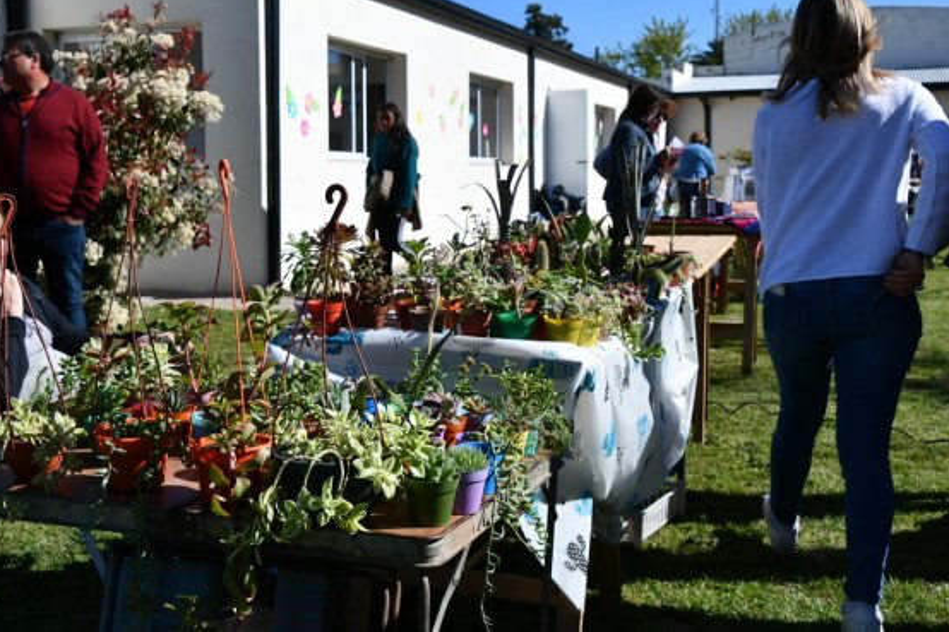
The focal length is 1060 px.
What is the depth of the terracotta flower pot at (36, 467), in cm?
194.3
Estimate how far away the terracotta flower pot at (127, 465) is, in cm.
187.6
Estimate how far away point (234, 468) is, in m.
1.800
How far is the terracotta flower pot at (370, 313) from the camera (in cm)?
304.1
